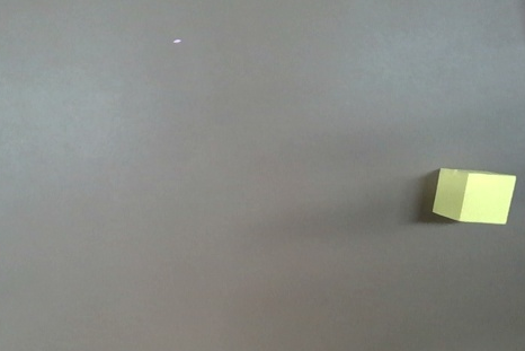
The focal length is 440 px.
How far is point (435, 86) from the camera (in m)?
0.556
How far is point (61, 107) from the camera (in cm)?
55.4
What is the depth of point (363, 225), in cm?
59.6
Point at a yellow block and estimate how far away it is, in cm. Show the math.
Position in the image: (470, 196)
Endpoints: (470, 221), (477, 172)
Apparent span = √((477 - 470)² + (221 - 172)²) = 49 px
Actual span ≈ 6.0 cm
Depth = focal length · actual span / apparent span = 440 · 6.0 / 49 = 53.9 cm
